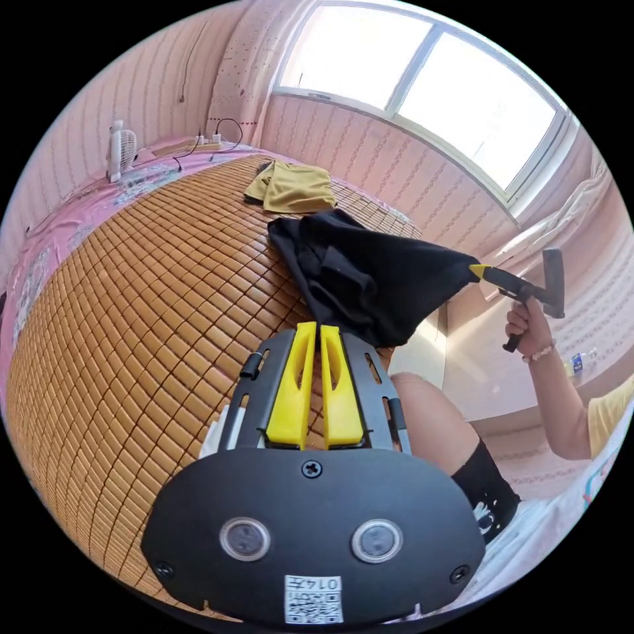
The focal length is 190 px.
What distance separates the surface at (290,481) from the camera, in inches?
Answer:
1.6
How long would a straight line from the surface at (265,465) to the surface at (292,458) be, in inches?
Answer:
0.3
The surface at (345,431) is how far from the surface at (228,468), in inches?
Answer:
1.7
How far back from the lens is the surface at (228,468), in inches?
Answer:
1.7
Tell me how far into the scene the surface at (292,458) sits, measured from the camera. I need it in inches.
Answer:
1.9
In this image, is the surface at (345,431) over 1 inch away from the camera?
Answer:
yep
Give me the range from the camera to the surface at (265,465). I need it in inches.
Answer:
1.8
the depth at the surface at (355,425), in inches?
Answer:
2.5
